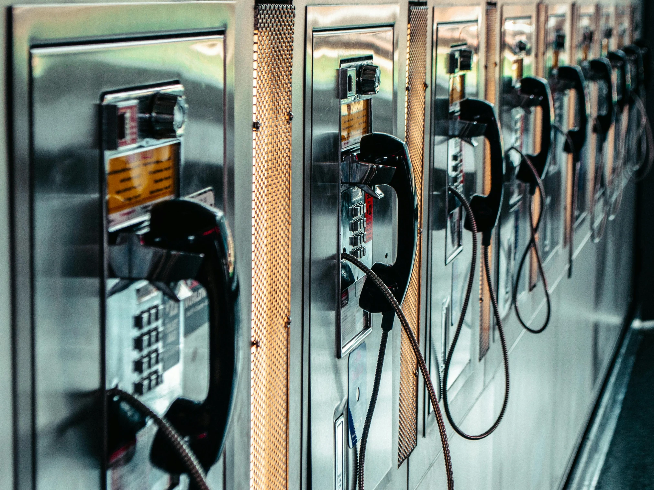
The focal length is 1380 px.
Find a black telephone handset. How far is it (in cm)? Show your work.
Location: (222, 326)
Edges: (200, 203), (205, 469)
Apparent size = √((205 - 200)² + (469 - 203)²) = 266 px
Real size ≈ 22.1 cm
Distance from the camera = focal length · real size / apparent size = 1380 · 22.1 / 266 = 114.7 cm
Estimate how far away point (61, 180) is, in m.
1.08
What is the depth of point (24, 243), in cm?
106.7
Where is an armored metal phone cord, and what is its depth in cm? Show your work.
Location: (460, 325)
Edges: (460, 193), (473, 439)
Apparent size = √((473 - 460)² + (439 - 193)²) = 246 px
Real size ≈ 31.9 cm
Distance from the camera = focal length · real size / apparent size = 1380 · 31.9 / 246 = 179.0 cm
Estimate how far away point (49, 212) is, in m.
1.08
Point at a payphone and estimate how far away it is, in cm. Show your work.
Location: (452, 206)
Edges: (461, 6), (461, 434)
Apparent size = 434 - 6 = 428 px
Real size ≈ 56.8 cm
Distance from the camera = focal length · real size / apparent size = 1380 · 56.8 / 428 = 183.1 cm
